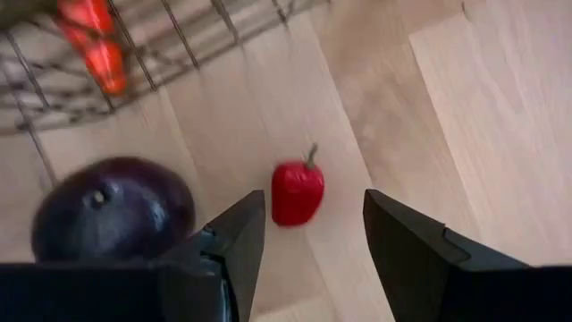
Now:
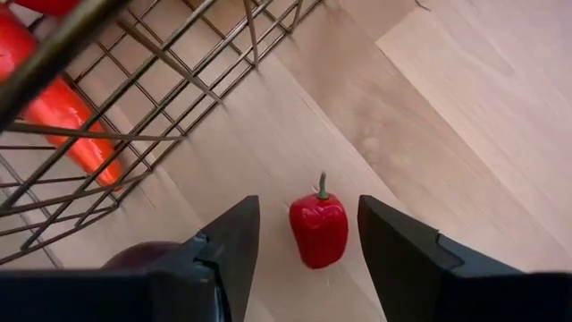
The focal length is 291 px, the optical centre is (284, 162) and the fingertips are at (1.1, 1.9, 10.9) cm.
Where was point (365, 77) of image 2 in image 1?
[386, 65]
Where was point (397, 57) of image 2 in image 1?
[422, 57]
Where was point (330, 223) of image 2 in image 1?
[308, 191]
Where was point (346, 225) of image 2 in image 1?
[321, 197]
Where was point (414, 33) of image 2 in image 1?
[448, 41]
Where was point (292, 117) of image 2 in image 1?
[304, 81]
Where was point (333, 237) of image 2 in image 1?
[306, 203]
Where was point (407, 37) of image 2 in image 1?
[440, 40]
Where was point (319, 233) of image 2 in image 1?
[295, 198]
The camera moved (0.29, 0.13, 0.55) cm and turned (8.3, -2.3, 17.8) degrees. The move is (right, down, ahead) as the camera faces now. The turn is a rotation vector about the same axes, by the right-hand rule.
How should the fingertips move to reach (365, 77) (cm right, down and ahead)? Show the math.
Match in image 1: (386, 65)
Lens distortion: small
Without the rotation = (386, 65) rotated by (-8.3, 2.3, -17.8) degrees = (367, 81)
Disparity in y = 81 − 77 = 4 px, too small to triangulate
Depth by eye ≈ 16.6 cm
Right of the camera = (x − centre x) × depth / focal length = (365 − 284) × 16.6 / 291 = 4.6 cm
Down from the camera = (y − centre y) × depth / focal length = (77 − 162) × 16.6 / 291 = -4.8 cm
Offset = (right, down, depth) − fingertips = (4.6, -4.8, 16.6) − (1.1, 1.9, 10.9) = (3.5, -6.7, 5.7) cm
Between the fingers? no
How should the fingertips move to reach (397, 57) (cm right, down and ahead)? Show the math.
Match in image 1: (422, 57)
Lens distortion: small
Without the rotation = (422, 57) rotated by (-8.3, 2.3, -17.8) degrees = (398, 64)
Disparity in y = 64 − 57 = 7 px, too small to triangulate
Depth by eye ≈ 16.5 cm
Right of the camera = (x − centre x) × depth / focal length = (397 − 284) × 16.5 / 291 = 6.4 cm
Down from the camera = (y − centre y) × depth / focal length = (57 − 162) × 16.5 / 291 = -6.0 cm
Offset = (right, down, depth) − fingertips = (6.4, -6.0, 16.5) − (1.1, 1.9, 10.9) = (5.3, -7.9, 5.6) cm
Between the fingers? no
